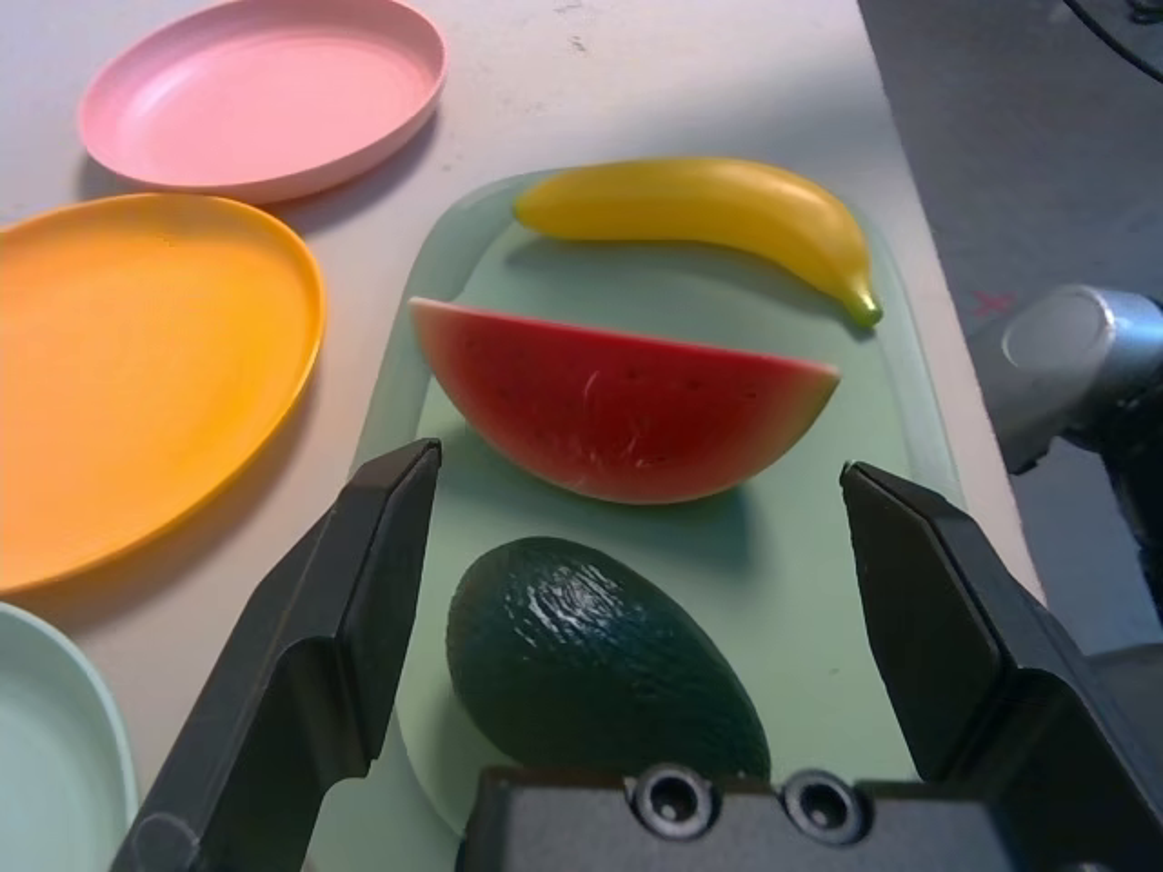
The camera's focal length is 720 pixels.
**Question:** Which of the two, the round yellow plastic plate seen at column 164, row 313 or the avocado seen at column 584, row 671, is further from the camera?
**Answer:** The round yellow plastic plate

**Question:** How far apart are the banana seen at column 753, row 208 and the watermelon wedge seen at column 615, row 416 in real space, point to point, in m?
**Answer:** Approximately 0.140 metres

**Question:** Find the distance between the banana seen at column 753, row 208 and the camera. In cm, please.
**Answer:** Approximately 29.3 centimetres

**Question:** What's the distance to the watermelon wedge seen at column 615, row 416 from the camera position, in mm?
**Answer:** Approximately 203 millimetres

